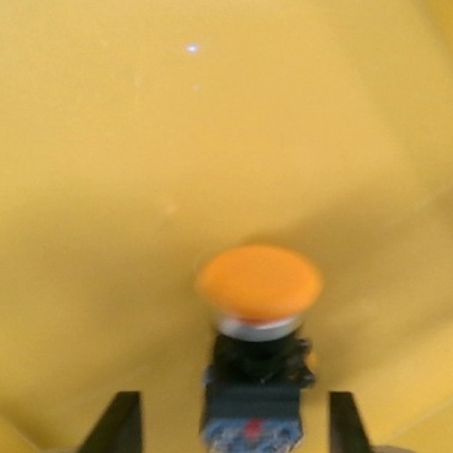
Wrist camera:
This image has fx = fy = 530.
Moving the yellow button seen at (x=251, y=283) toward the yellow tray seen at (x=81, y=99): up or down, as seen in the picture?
up
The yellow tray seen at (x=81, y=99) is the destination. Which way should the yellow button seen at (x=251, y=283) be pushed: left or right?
left
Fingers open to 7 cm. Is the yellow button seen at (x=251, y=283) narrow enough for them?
yes
